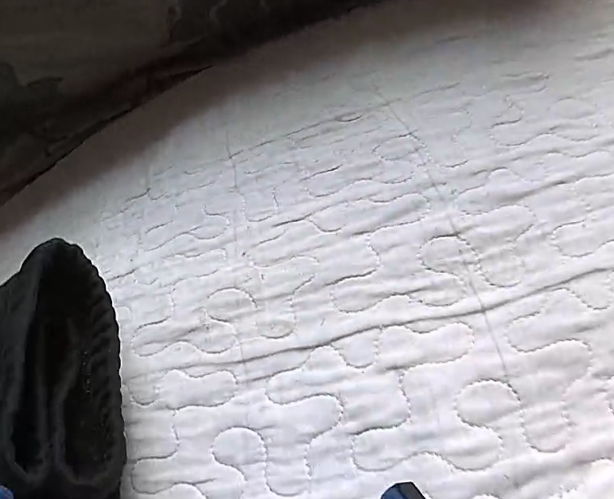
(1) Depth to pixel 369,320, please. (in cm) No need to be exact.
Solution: 19cm
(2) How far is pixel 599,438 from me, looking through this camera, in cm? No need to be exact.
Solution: 14cm
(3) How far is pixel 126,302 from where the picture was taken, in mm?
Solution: 244mm
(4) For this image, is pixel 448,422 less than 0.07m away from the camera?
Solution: no
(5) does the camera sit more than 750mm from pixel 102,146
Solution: no
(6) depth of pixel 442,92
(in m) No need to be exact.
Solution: 0.25m
